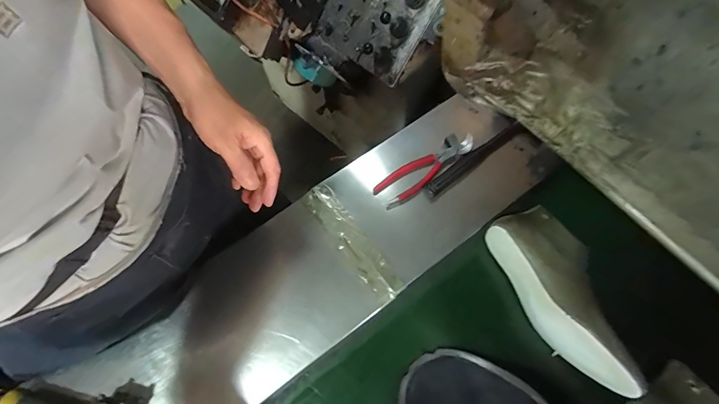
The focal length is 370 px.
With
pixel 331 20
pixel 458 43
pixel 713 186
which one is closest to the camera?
pixel 713 186

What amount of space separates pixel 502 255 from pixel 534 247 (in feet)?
0.152

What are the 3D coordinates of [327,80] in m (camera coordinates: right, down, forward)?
(-0.072, -0.273, 0.821)

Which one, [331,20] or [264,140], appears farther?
[331,20]

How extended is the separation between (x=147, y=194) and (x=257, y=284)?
13.27 inches

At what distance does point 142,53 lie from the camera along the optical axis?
1.229 ft

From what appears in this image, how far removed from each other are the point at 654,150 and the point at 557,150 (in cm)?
5.6

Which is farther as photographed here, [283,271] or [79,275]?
[283,271]

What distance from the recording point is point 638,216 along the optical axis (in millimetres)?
204

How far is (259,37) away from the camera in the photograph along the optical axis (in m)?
0.796

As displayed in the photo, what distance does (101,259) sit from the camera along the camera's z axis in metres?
0.346

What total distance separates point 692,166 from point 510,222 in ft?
1.374

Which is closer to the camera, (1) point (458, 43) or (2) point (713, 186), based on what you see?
(2) point (713, 186)

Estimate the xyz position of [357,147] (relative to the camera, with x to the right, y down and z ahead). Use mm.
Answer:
(-8, -191, 1293)

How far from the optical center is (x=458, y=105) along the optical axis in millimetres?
681

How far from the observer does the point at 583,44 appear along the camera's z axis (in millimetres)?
169

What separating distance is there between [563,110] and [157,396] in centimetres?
58.2

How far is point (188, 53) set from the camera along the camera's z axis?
0.365 m

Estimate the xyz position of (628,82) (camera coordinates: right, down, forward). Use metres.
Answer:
(0.119, -0.053, 0.162)

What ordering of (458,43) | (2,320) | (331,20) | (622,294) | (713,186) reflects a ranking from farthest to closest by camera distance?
(331,20), (622,294), (2,320), (458,43), (713,186)

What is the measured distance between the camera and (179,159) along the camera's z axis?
414mm

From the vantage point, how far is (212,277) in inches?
25.73

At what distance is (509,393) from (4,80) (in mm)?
594
